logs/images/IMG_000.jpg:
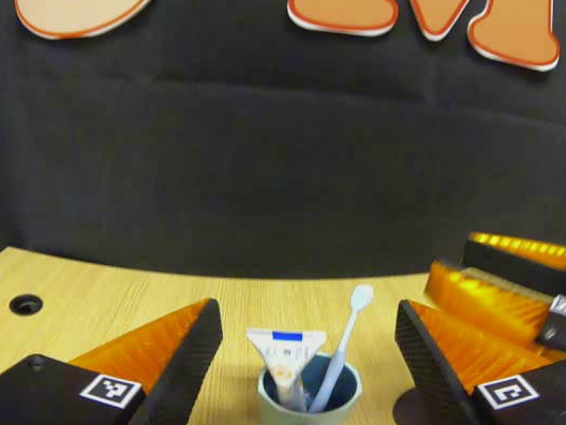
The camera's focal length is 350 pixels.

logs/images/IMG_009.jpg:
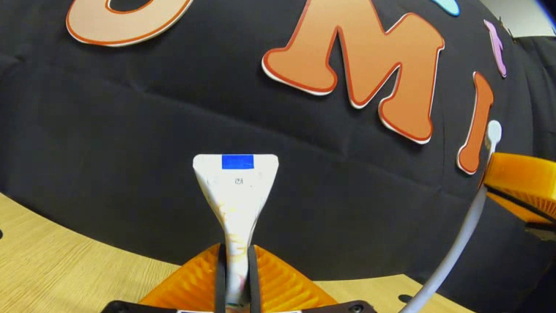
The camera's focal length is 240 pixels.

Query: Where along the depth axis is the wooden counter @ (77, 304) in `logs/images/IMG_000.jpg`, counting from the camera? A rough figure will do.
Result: 18 inches.
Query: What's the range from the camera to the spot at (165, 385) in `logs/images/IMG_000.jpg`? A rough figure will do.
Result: 3 inches.
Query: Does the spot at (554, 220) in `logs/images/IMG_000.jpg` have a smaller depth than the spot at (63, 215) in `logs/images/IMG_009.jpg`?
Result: No.
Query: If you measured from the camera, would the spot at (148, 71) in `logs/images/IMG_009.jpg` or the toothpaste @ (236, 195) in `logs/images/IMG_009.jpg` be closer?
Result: The toothpaste @ (236, 195) in `logs/images/IMG_009.jpg`.
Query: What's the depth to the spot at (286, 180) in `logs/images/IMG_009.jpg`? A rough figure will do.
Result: 16 inches.
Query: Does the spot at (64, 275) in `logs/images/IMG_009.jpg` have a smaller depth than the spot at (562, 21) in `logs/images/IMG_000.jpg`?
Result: Yes.
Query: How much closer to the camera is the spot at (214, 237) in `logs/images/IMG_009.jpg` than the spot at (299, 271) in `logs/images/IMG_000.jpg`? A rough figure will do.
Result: 6 inches.
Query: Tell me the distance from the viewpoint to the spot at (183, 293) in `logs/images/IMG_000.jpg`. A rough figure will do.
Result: 21 inches.
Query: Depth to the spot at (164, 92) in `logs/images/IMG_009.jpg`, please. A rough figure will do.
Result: 13 inches.
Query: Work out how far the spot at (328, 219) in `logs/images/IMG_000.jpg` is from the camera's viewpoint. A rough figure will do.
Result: 19 inches.
